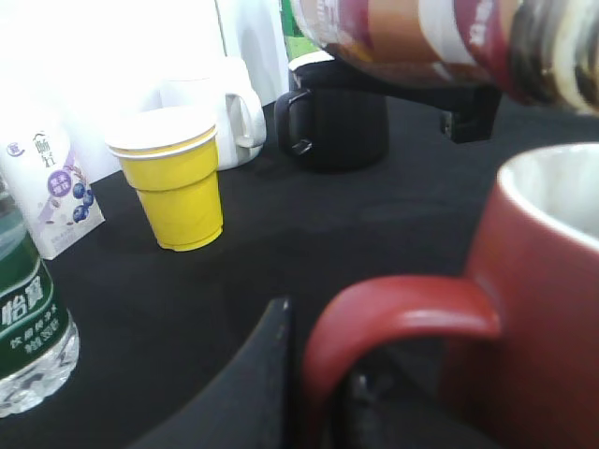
Input: Do you know how wide the yellow paper cup is, in centimeters? Round it. Just the number.
Output: 6
Input: Measure the yellow paper cup for me, longest side. Answer in centimeters. Round it. Just the number.
Output: 10
Input: Work out how far the white mug at (226, 86) is from the camera's viewpoint. Answer in centimeters. Round it. Just the number.
Output: 40
